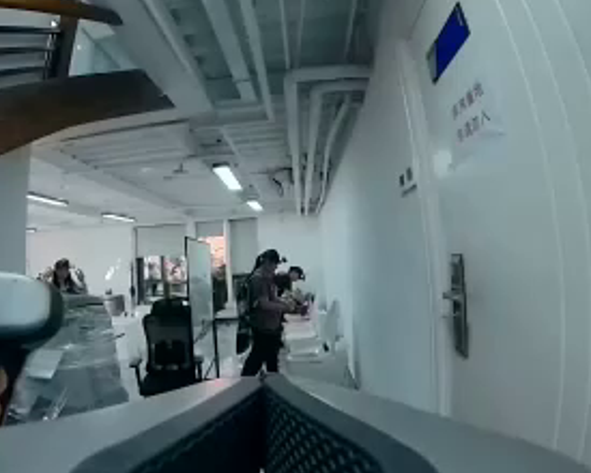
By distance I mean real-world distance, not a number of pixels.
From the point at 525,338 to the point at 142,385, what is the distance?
9.170ft

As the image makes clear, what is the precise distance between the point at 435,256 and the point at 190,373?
2.490 metres

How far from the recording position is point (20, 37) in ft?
6.156

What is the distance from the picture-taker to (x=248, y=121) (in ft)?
8.021

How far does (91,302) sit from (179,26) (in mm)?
1598

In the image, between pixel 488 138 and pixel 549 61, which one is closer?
pixel 549 61

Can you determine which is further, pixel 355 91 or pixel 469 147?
pixel 355 91

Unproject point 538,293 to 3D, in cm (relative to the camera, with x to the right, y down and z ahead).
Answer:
(53.6, 12.8, 63.6)

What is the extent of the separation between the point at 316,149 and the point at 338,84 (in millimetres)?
1150

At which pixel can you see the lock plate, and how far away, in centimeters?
(458,306), 102.3 centimeters

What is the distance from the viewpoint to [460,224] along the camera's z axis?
0.993 metres

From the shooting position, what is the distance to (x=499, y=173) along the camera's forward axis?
751 mm

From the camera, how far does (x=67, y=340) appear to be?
3.036 feet

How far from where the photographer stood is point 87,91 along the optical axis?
3.577 feet

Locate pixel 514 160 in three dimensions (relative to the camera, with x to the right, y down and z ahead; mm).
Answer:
(513, -172, 681)

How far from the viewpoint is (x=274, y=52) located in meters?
2.001

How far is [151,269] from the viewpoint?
4.526 meters

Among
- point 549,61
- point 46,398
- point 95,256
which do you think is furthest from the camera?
point 95,256
